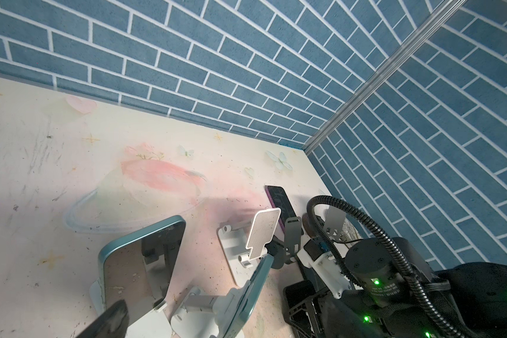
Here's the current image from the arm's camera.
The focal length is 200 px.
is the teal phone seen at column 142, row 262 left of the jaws Yes
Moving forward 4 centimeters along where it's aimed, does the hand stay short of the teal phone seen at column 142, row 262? Yes
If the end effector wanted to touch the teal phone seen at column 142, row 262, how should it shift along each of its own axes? Left: 6.8 centimeters, down: 3.8 centimeters, forward: 6.6 centimeters
